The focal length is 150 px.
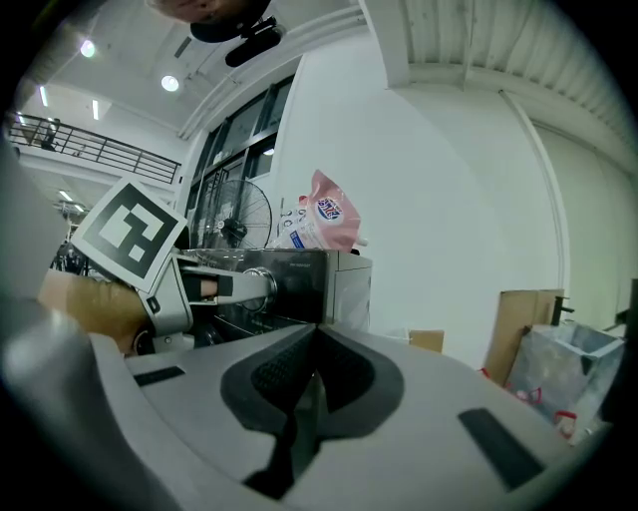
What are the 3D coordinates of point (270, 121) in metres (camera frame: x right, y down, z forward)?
(-0.837, -2.287, 2.065)

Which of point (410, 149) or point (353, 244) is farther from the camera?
point (410, 149)

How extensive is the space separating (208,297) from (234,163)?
2.92 meters

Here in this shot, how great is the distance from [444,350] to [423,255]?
572 millimetres

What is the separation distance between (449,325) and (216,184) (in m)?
3.54

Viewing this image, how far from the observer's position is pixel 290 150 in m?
1.20

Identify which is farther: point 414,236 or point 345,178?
point 345,178

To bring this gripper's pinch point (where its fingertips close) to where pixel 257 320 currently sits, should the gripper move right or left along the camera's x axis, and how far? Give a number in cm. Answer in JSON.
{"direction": "left", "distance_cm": 8.8}

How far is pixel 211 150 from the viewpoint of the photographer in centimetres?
269.2

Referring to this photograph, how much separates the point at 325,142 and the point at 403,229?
0.90m

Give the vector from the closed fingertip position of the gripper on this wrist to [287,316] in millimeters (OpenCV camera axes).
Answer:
(-35, 34, 87)

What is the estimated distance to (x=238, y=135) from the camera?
2421 mm

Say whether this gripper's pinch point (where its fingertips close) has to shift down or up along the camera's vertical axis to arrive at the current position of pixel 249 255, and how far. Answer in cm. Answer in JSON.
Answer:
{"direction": "up", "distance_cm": 5.0}

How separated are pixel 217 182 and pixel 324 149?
2.34 meters

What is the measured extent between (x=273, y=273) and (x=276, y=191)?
1.19m

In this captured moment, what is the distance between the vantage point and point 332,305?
0.637 feet

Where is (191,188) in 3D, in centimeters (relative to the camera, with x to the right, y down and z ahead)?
(-322.8, -164.7, 299.5)

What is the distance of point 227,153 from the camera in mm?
2220

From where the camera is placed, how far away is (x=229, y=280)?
5.11 inches

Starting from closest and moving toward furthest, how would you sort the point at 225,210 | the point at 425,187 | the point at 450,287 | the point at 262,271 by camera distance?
the point at 262,271 → the point at 450,287 → the point at 425,187 → the point at 225,210

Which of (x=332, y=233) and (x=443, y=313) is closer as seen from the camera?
(x=332, y=233)

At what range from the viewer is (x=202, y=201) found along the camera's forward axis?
98.93 inches

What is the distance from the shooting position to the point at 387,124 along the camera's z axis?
84.1cm

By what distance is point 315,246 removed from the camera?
295 millimetres

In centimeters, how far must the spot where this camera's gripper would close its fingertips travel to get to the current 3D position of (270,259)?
13.3

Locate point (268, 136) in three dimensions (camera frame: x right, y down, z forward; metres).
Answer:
(-0.706, -1.643, 1.759)

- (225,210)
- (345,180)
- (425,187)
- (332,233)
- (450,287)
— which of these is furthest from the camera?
(225,210)
